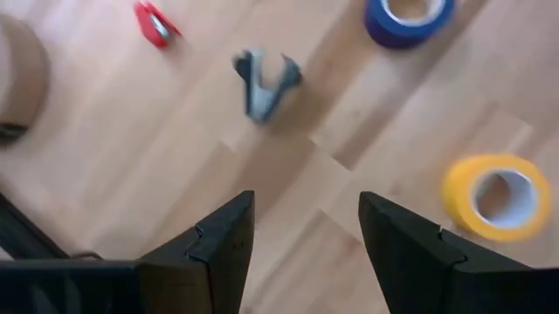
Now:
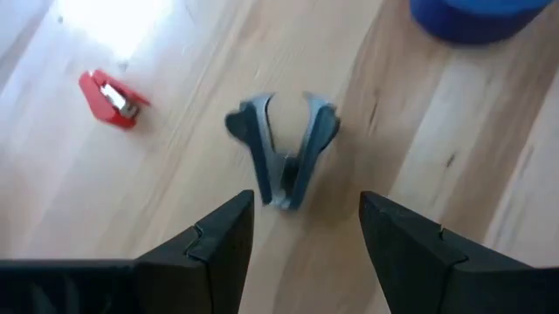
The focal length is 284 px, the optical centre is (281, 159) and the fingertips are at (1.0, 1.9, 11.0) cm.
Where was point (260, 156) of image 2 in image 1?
[251, 87]
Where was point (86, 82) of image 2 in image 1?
[139, 8]
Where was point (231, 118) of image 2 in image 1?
[239, 62]
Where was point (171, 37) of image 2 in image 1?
out of view
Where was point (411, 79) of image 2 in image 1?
[351, 60]
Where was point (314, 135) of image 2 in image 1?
[284, 82]
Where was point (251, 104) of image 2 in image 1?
[251, 55]
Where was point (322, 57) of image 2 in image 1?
[301, 32]
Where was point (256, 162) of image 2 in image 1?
[247, 91]
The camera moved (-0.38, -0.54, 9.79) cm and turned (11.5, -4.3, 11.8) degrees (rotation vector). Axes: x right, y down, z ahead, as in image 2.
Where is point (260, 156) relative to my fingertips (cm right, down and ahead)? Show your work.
Match in image 1: (251, 87)
Lens distortion: small
Corrected for the turn = (251, 87) rotated by (-11.5, 4.3, -11.8) degrees = (265, 151)
Disparity in x = 265 - 260 = 5 px, too small to triangulate
Depth ≈ 13.2 cm
Right of the camera = (x - centre x) * depth / focal length = (260 - 281) * 13.2 / 284 = -1.0 cm
Down from the camera = (y - centre y) * depth / focal length = (156 - 159) * 13.2 / 284 = -0.1 cm
From the fingertips = (right, down, depth) - fingertips = (-1.0, -0.1, 13.2) - (1.0, 1.9, 11.0) = (-2.0, -2.0, 2.2) cm
Between the fingers? no
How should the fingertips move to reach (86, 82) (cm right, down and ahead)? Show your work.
Match in image 1: (139, 8)
Lens distortion: small
Corrected for the turn = (139, 8) rotated by (-11.5, 4.3, -11.8) degrees = (154, 104)
Disparity in x = 154 - 86 = 68 px
Pixels from centre = 154 - 281 = -127 px
Depth = (focal length * move right - pixels from centre * move ahead) / disparity = (284 * (-0.38) - (-127) * 9.79) / 68 = (-107.92 - (-1243.33)) / 68 = 1135.41 / 68 = 16.7 cm
Right of the camera ≈ -11.7 cm
Down from the camera ≈ -4.6 cm
From the fingertips = (right, down, depth) - fingertips = (-11.7, -4.6, 16.7) - (1.0, 1.9, 11.0) = (-12.7, -6.5, 5.7) cm
Between the fingers? no
